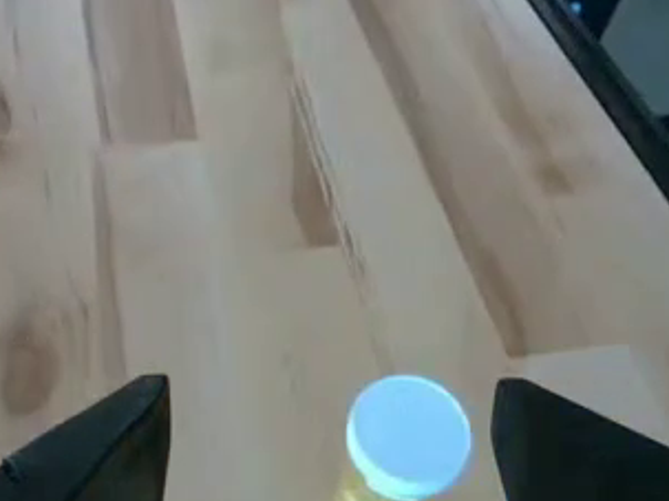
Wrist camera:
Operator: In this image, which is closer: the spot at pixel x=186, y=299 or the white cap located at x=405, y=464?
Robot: the white cap located at x=405, y=464
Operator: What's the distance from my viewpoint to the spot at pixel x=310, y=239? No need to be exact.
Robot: 27 centimeters
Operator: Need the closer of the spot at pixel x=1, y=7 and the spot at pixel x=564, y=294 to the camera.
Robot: the spot at pixel x=564, y=294
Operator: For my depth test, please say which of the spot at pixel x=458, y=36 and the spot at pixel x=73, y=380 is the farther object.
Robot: the spot at pixel x=458, y=36
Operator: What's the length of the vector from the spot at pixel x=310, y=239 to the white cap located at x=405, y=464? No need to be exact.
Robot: 13 centimeters
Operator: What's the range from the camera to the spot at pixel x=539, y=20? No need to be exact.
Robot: 38 centimeters
